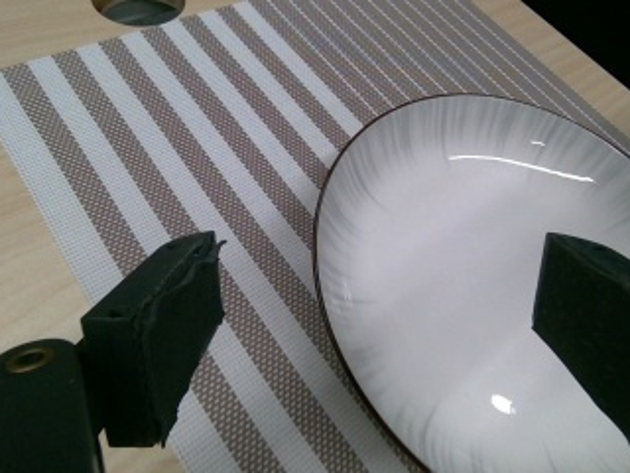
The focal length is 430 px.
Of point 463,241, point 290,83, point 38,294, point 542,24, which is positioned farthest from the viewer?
point 542,24

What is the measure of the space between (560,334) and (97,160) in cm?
18.7

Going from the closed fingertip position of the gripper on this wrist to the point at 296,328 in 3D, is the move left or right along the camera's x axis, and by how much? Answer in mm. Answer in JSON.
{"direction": "left", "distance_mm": 24}

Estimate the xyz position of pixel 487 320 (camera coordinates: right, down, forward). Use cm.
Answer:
(7.6, 3.7, 18.2)

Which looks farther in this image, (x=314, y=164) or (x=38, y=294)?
(x=314, y=164)

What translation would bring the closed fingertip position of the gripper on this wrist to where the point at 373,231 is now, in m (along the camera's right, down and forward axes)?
(0.009, -0.009, 0.074)

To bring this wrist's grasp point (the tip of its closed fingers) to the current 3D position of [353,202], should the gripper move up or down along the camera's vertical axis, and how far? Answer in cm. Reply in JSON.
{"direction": "up", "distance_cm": 2.1}

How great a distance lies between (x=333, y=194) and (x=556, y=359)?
119 millimetres

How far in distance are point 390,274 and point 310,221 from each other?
43 mm

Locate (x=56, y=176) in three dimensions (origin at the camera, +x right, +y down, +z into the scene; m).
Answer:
(-0.108, -0.025, 0.183)

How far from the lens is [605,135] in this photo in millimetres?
255

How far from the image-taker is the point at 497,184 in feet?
0.692

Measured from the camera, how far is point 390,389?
0.160 metres

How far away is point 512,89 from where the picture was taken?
26.0 cm

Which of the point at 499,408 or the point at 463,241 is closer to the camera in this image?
the point at 499,408

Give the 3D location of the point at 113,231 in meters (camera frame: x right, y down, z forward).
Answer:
(-0.081, -0.002, 0.176)

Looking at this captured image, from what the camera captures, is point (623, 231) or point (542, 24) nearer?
point (623, 231)

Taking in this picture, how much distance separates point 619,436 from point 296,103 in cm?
20.9

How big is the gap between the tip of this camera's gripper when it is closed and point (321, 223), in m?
0.051

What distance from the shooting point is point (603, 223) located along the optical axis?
20.4cm

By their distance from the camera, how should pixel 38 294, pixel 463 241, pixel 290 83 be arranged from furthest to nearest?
1. pixel 290 83
2. pixel 463 241
3. pixel 38 294

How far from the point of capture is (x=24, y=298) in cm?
15.9

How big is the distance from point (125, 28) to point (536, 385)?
0.871 feet

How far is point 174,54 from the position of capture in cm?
22.8

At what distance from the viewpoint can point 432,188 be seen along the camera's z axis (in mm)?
205

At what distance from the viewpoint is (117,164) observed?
7.51 inches

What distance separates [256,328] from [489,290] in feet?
0.343
